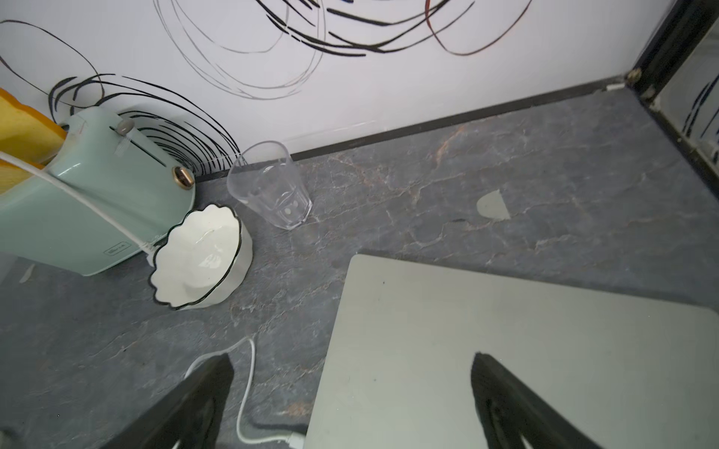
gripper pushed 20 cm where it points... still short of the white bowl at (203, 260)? Yes.
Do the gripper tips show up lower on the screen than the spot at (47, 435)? No.
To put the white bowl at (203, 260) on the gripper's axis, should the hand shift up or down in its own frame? Down.
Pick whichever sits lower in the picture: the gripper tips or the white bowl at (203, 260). The gripper tips.
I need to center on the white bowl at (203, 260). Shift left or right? Left.
